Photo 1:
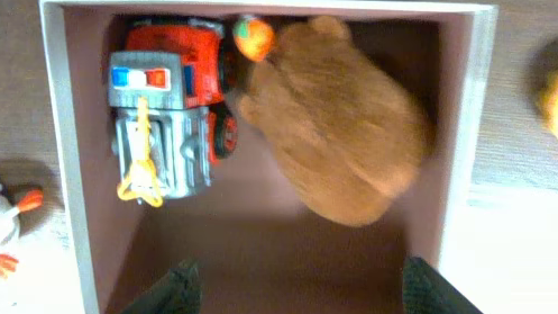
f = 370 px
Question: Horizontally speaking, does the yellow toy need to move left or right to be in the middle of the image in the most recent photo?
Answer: Right.

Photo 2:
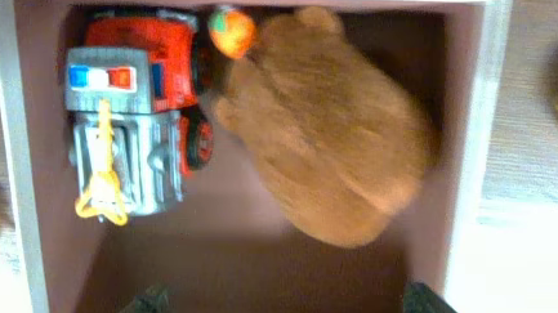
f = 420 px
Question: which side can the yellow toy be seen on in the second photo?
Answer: Left.

